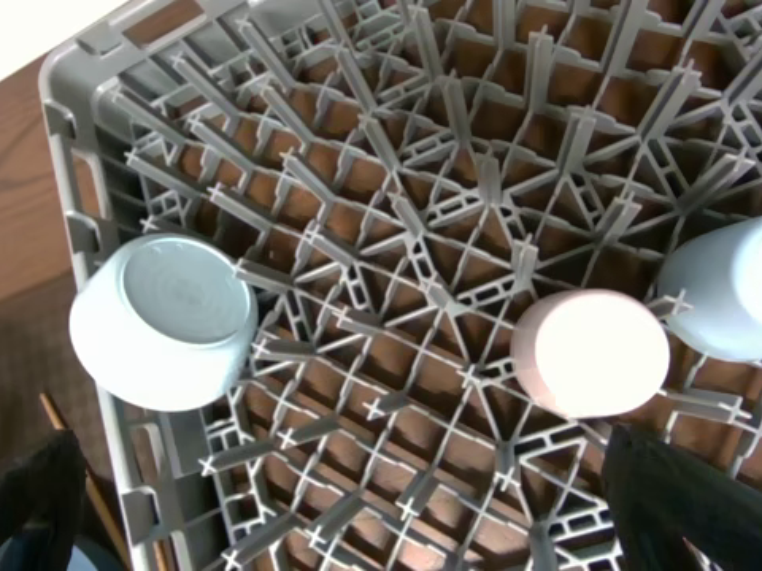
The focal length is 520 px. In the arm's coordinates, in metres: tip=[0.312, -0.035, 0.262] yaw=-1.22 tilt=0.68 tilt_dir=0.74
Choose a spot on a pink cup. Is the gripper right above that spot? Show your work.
Pink cup: at (591, 348)
Where the gripper would land: (466, 408)
Offset right in the image ~ 0.066 m
Offset up in the image ~ 0.034 m
Image right, in the arm's axes = (cos(yaw), sin(yaw)) = (cos(-1.22), sin(-1.22)) = (0.344, -0.939)
Image up, in the arm's axes = (-sin(yaw), cos(yaw)) = (0.939, 0.344)
Move = offset right * image right + offset up * image up = 0.066 * (0.344, -0.939) + 0.034 * (0.939, 0.344) = (0.055, -0.050) m
Goal = tip + move = (0.312, -0.035) + (0.055, -0.050) = (0.367, -0.085) m
Length of the move = sqrt(0.055**2 + (-0.050)**2) = 0.074 m
Lined up (within 0.02 m)? 0.074 >= 0.02, so no
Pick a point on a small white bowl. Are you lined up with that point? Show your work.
Small white bowl: at (164, 311)
Where the gripper would land: (466, 408)
Offset right in the image ~ -0.161 m
Offset up in the image ~ 0.056 m
Image right, in the arm's axes = (cos(yaw), sin(yaw)) = (cos(-1.22), sin(-1.22)) = (0.344, -0.939)
Image up, in the arm's axes = (-sin(yaw), cos(yaw)) = (0.939, 0.344)
Move = offset right * image right + offset up * image up = -0.161 * (0.344, -0.939) + 0.056 * (0.939, 0.344) = (-0.003, 0.170) m
Goal = tip + move = (0.312, -0.035) + (-0.003, 0.170) = (0.309, 0.135) m
Length of the move = sqrt((-0.003)**2 + 0.170**2) = 0.170 m
Lined up (within 0.02 m)? 0.170 >= 0.02, so no
